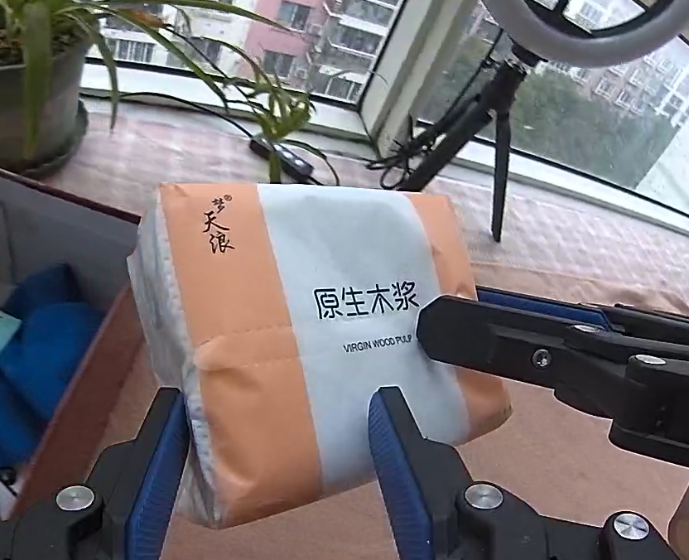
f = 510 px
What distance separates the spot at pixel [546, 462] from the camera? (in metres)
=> 0.374 m
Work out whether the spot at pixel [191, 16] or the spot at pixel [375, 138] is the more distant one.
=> the spot at pixel [375, 138]
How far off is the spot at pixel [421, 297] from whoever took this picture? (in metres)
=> 0.155 m
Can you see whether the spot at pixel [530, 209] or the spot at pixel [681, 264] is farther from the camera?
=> the spot at pixel [681, 264]
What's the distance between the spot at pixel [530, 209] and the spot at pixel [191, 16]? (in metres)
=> 0.475 m
